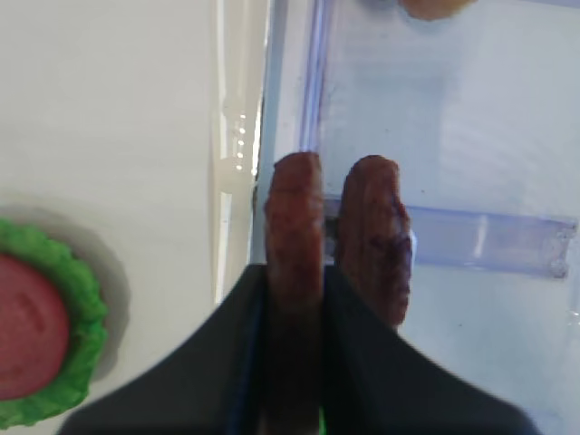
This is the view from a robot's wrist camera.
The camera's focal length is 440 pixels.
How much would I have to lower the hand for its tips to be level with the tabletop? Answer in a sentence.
The tips are 12.7 cm up.
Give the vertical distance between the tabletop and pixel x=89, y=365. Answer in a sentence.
Its height is 2.5 cm.
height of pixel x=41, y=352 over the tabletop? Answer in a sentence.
Its height is 3.2 cm.
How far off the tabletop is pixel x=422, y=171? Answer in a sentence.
Its height is 0.0 cm.
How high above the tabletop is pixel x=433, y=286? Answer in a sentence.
Its height is 0.0 cm.
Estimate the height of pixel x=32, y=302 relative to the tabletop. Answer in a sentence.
It's 3.1 cm up.
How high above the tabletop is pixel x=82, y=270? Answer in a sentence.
It's 2.1 cm up.
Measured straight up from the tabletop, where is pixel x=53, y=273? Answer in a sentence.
It's 2.1 cm up.
